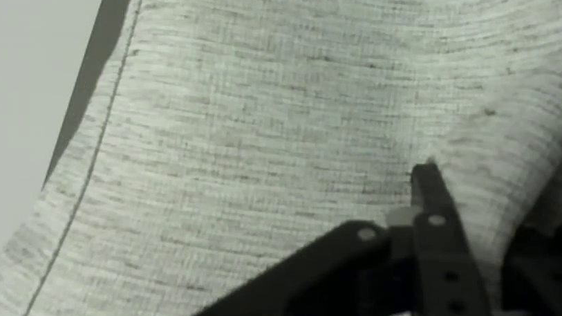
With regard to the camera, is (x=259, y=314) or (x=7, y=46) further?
(x=7, y=46)

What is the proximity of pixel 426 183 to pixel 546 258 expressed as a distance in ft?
0.159

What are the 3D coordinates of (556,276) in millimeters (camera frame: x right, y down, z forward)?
(53, 23, 93)

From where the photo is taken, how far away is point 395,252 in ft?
0.397

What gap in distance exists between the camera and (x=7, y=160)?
1.328 m

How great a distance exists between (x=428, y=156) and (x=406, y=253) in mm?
55

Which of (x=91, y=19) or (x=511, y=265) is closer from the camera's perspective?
(x=511, y=265)

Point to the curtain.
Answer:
(285, 55)

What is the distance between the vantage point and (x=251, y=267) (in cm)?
16.1

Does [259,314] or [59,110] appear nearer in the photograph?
[259,314]

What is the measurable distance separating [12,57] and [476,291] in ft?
4.711

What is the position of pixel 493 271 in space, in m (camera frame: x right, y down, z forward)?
(0.047, 0.025, 0.109)

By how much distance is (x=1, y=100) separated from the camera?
1.323m

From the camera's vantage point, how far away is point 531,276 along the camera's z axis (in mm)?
94

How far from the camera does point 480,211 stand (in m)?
0.122

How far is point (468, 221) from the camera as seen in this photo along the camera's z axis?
0.123 meters

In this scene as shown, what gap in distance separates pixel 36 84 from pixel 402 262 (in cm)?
137.7

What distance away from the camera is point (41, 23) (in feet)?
4.342
